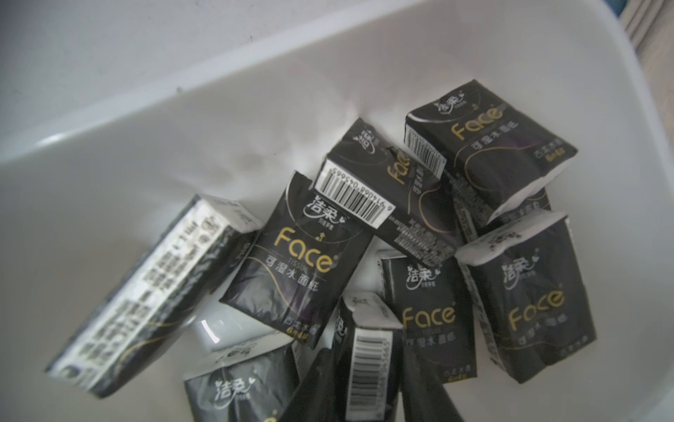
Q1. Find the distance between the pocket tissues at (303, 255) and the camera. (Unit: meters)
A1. 0.104 m

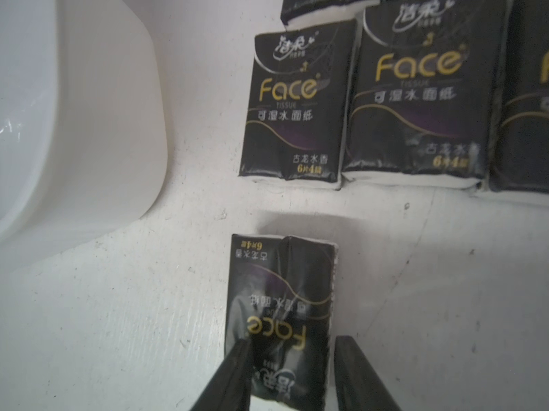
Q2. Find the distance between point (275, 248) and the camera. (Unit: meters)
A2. 0.084 m

